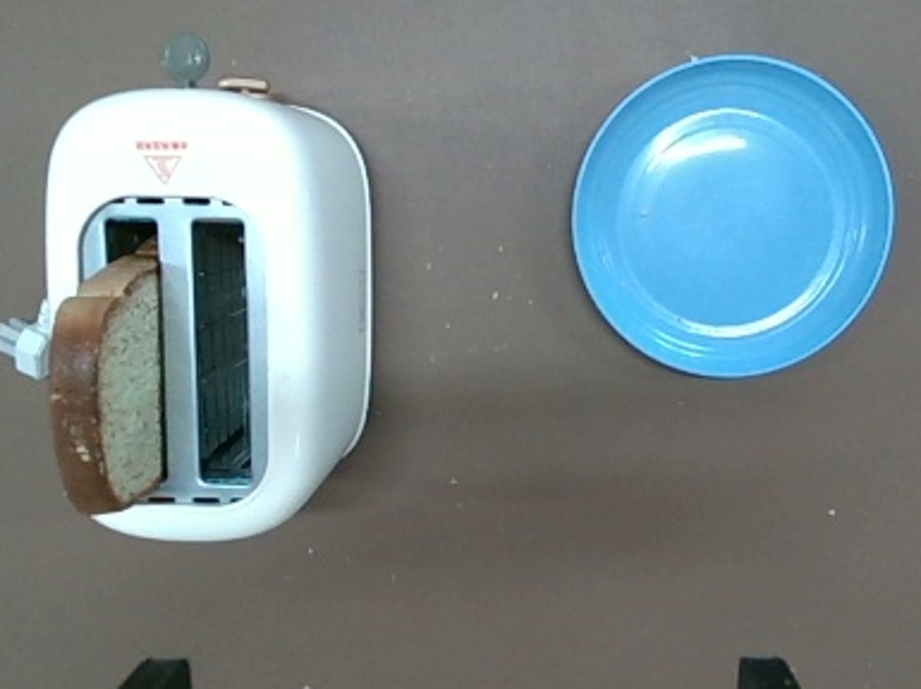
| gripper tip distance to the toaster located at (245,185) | 32.0 centimetres |
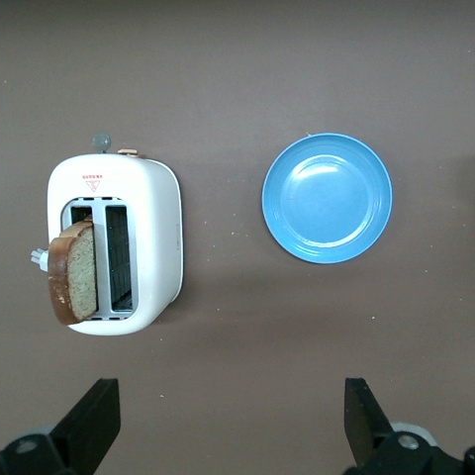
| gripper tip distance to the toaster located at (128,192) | 33.8 centimetres |
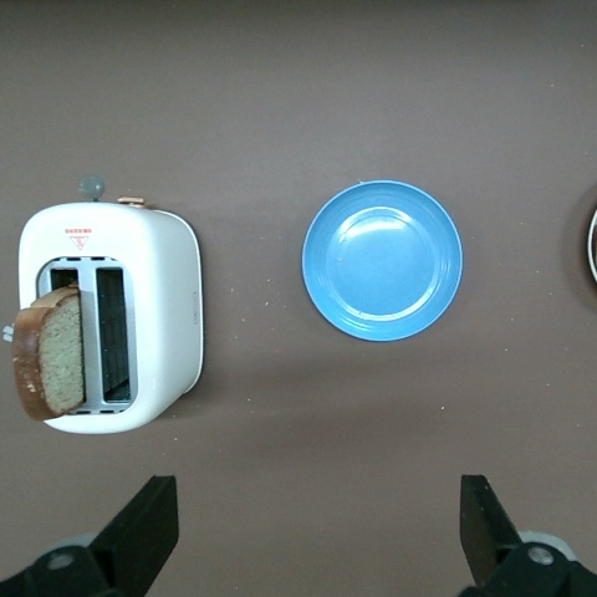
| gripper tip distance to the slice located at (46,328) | 33.4 centimetres |
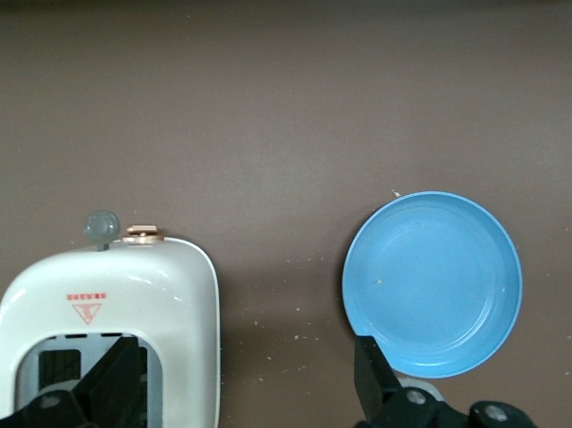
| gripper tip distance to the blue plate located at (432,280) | 30.6 centimetres |
